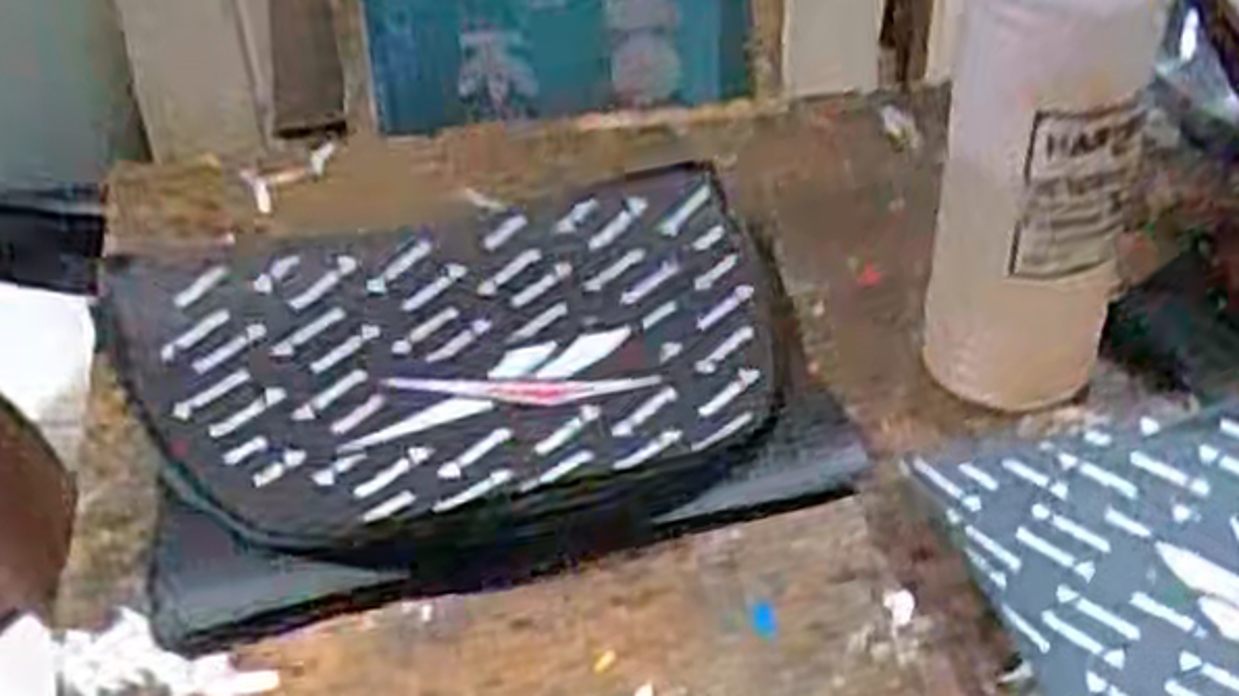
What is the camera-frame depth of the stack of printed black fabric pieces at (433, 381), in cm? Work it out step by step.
Opposite edges: (143, 572), (864, 444)
Physical span parallel to the image plane ≈ 33.2 cm
Span in the image = √((864 - 143)² + (572 - 444)²) = 732 px
Focal length ≈ 1560 px
Distance from the camera = focal length × physical span / span in the image = 1560 × 33.2 / 732 = 70.8 cm
